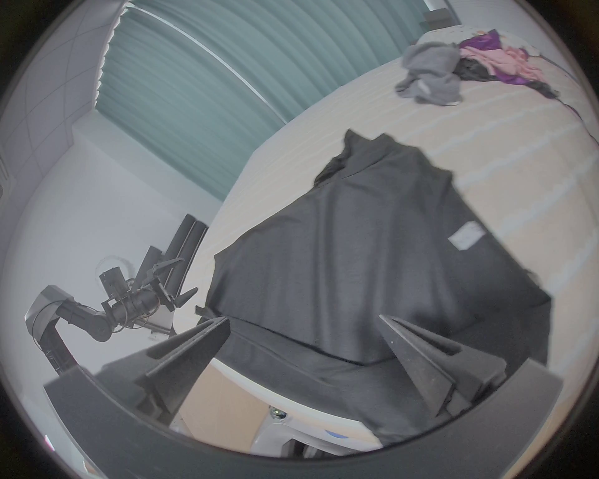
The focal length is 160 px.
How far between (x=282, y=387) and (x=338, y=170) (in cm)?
36.4

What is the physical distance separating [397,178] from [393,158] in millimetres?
45

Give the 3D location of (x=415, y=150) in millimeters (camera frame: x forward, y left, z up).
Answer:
(194, -178, 136)

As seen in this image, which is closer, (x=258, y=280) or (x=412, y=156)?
(x=412, y=156)

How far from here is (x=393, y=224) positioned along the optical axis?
0.582ft

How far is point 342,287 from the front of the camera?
18.5cm

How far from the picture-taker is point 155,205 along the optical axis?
1666mm

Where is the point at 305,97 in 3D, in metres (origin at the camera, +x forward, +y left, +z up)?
(1.157, -0.057, 1.270)

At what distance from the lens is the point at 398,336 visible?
0.211 feet

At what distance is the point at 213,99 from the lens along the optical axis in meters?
1.170

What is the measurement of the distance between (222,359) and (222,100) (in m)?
1.945

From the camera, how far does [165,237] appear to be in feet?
5.721

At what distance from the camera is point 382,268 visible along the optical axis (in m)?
0.164

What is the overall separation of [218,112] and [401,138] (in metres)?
1.853

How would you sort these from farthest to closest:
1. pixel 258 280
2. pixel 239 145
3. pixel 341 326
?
pixel 239 145
pixel 258 280
pixel 341 326

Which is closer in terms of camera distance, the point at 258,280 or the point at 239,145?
the point at 258,280

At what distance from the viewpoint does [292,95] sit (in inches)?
45.11

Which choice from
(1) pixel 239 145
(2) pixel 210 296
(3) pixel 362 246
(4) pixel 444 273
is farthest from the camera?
(1) pixel 239 145

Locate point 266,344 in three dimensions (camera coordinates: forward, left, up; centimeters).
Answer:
(21.1, 4.7, -15.4)

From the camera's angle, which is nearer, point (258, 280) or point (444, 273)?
point (444, 273)

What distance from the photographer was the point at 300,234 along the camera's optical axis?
0.284 m

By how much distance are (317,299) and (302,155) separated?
1.490 feet

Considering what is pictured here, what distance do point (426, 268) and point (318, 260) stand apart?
0.138 meters
